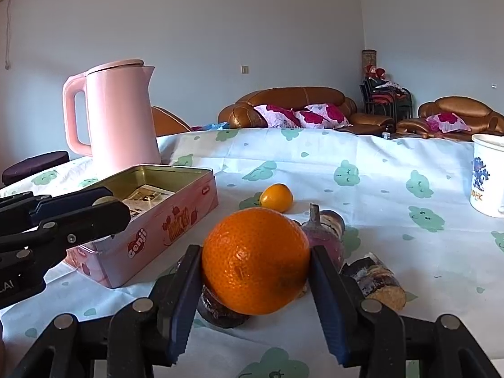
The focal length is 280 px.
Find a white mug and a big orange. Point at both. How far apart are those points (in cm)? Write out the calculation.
White mug: pixel (490, 161), depth ≈ 25.5 cm
Big orange: pixel (255, 255), depth ≈ 9.9 cm
Offset across the image ≈ 30.1 cm
Depth offset = 25.5 - 9.9 = 15.6 cm
Straight-line distance = sqrt(offset across the image^2 + depth offset^2) = sqrt(30.1^2 + 15.6^2) = 33.9 cm
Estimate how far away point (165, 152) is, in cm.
58.8
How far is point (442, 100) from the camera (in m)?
3.090
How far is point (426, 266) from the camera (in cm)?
20.5
